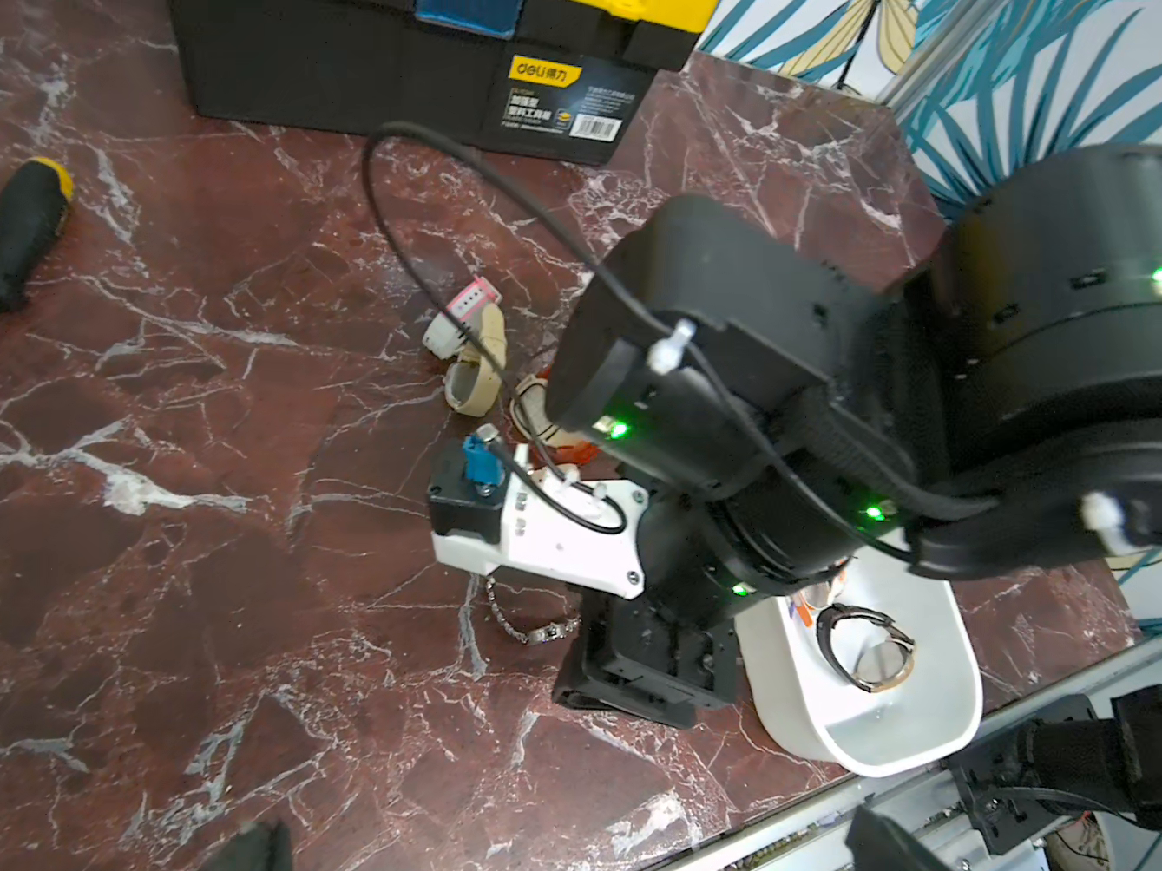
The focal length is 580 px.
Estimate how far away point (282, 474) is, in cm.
33.8
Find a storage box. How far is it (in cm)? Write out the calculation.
Location: (526, 75)
Endpoints: (185, 79), (652, 79)
Span in the image = 652 - 185 = 467 px
True span ~ 32.4 cm
Depth = focal length * true span / span in the image = 580 * 32.4 / 467 = 40.2 cm
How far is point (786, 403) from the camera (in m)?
0.151
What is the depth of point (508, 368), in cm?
42.3
